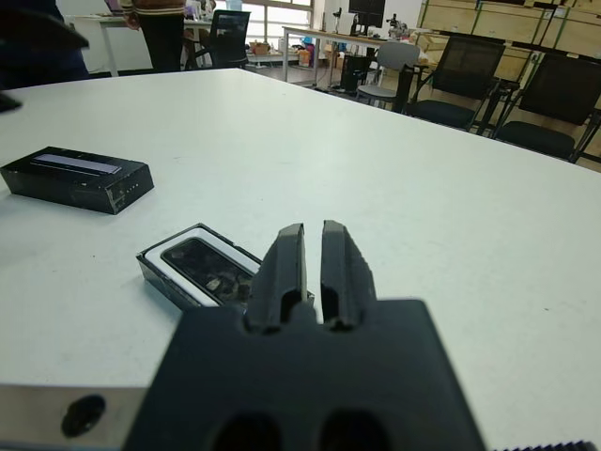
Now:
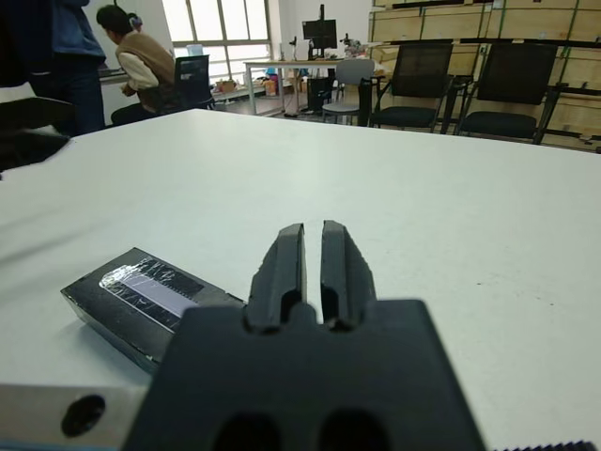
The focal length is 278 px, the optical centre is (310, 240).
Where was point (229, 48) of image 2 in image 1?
[269, 9]
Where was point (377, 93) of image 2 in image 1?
[417, 83]
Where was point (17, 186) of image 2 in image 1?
[56, 117]
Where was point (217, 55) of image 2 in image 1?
[255, 14]
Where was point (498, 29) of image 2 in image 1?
[554, 39]
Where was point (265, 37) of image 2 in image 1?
[308, 3]
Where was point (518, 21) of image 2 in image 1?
[577, 34]
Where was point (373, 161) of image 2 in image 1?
[430, 154]
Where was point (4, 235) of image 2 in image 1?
hidden
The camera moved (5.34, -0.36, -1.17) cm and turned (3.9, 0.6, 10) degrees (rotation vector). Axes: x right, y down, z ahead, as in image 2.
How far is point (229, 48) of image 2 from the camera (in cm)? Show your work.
In image 1: (269, 9)
Lens distortion: small
With the camera's turn undone = (269, 9) rotated by (-3.9, -0.6, -10) degrees = (232, 49)
Shift in x = 232 - 229 = 3 px, too small to triangulate
Depth by eye ≈ 418.7 cm
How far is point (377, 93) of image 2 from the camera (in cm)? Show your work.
In image 1: (417, 83)
Lens distortion: small
With the camera's turn undone = (417, 83) rotated by (-3.9, -0.6, -10) degrees = (384, 92)
Shift in x = 384 - 377 = 7 px, too small to triangulate
Depth by eye ≈ 250.4 cm
